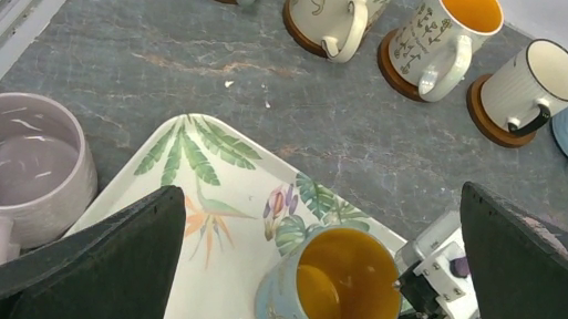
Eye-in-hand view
The leaf-print tray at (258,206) is located 13 in from the end effector's fingertips.
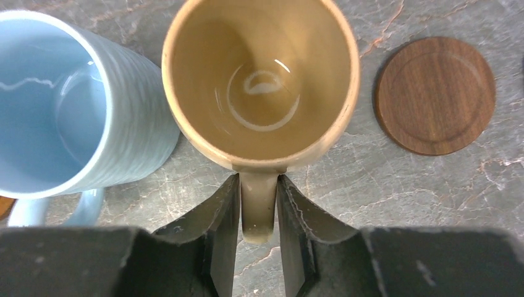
The light blue mug is located 6 in from the end effector's fingertips.
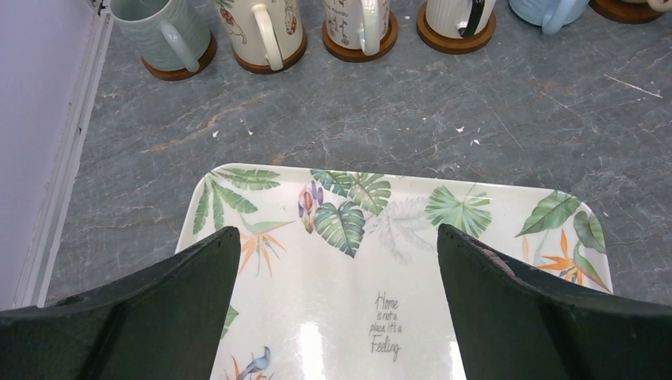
The short loop handle at (169,31) is located 16 in from the end effector's fingertips.
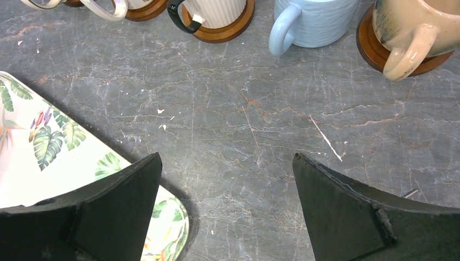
The short loop handle at (281,38) is located 7 in from the end effector's fingertips.
